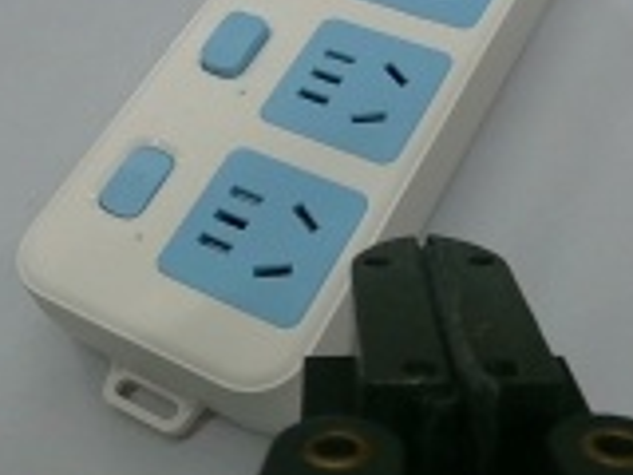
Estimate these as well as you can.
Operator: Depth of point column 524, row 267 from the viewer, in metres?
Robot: ~0.200 metres
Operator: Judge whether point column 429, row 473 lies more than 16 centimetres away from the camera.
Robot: nope
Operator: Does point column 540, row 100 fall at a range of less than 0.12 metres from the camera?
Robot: nope
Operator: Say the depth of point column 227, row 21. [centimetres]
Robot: ~20.8 centimetres
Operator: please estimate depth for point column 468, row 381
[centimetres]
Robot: ~8.2 centimetres
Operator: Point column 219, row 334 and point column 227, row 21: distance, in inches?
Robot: ~3.2 inches
